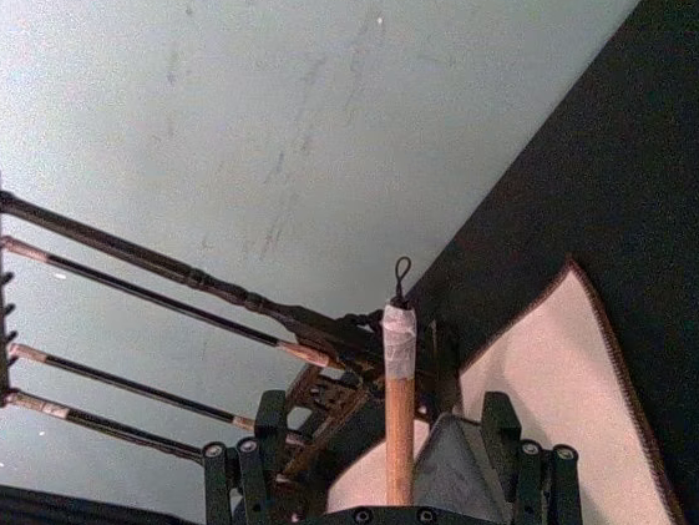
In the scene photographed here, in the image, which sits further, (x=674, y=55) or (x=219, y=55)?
(x=219, y=55)

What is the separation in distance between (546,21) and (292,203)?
0.266 m

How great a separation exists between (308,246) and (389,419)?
296 millimetres

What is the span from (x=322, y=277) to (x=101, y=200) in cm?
23.7

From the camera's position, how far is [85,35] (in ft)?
1.256

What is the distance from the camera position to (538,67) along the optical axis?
0.369 meters

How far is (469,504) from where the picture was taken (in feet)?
0.749

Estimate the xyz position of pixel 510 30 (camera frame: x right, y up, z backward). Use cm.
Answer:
(11.9, 17.1, -35.3)

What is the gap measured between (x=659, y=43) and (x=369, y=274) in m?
0.331

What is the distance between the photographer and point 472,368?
0.355 m

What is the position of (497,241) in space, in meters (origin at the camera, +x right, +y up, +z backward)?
(0.120, 0.017, -0.392)

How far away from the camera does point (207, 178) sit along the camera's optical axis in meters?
0.466

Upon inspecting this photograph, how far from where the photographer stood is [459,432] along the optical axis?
0.851ft

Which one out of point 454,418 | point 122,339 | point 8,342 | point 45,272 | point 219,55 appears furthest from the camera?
point 122,339

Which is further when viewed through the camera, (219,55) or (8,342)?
(8,342)

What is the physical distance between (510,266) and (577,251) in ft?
0.226

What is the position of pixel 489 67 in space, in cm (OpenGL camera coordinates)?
(10.8, 15.1, -37.3)

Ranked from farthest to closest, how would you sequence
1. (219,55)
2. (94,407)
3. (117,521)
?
(117,521) > (94,407) > (219,55)

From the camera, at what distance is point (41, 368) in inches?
28.18

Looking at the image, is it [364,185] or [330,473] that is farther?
[330,473]

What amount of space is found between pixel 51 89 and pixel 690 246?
47.6 cm

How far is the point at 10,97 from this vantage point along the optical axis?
0.425 metres

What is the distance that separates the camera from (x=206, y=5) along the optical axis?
0.359 m
